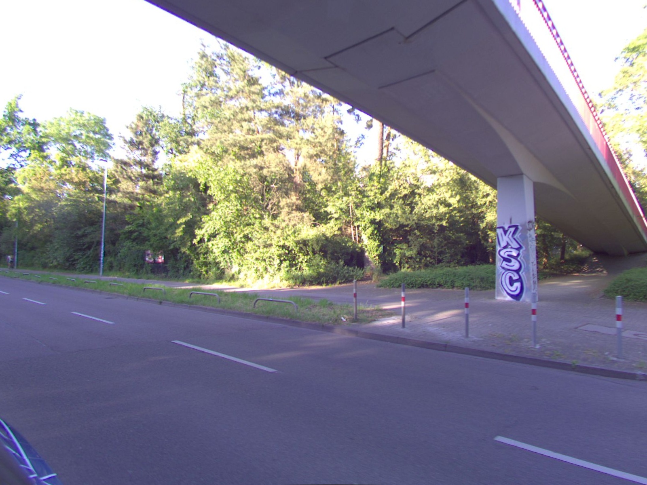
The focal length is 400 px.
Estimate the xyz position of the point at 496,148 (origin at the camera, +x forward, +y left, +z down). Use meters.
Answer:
(10.87, -4.72, -2.50)

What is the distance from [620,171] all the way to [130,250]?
29847mm

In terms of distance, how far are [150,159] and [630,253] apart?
1523 inches

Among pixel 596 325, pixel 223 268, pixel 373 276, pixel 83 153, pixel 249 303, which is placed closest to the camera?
pixel 596 325

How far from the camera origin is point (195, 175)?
20782 millimetres

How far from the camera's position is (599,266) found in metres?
30.0

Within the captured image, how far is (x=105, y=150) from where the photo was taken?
196ft

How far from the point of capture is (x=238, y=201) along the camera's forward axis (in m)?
20.4

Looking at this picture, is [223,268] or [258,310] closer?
[258,310]

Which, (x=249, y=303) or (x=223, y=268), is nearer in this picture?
(x=249, y=303)

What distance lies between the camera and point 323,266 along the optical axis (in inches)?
774

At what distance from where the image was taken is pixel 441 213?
20657 millimetres

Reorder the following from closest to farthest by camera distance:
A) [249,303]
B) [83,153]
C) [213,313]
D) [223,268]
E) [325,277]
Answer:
[213,313] < [249,303] < [325,277] < [223,268] < [83,153]

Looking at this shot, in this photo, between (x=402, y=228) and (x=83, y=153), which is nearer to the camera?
(x=402, y=228)

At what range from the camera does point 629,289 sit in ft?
41.6

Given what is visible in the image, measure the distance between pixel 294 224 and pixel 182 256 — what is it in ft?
28.7

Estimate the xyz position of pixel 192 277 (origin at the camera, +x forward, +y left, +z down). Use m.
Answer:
(24.24, 7.78, 2.02)

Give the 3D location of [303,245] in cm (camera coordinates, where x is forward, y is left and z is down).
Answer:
(1916, 93, 15)

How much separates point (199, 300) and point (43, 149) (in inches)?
2116

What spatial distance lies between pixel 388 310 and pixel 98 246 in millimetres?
30273

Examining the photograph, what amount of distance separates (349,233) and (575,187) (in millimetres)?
12147

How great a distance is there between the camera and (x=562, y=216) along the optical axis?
19997 millimetres

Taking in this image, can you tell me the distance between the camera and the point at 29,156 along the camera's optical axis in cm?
5406
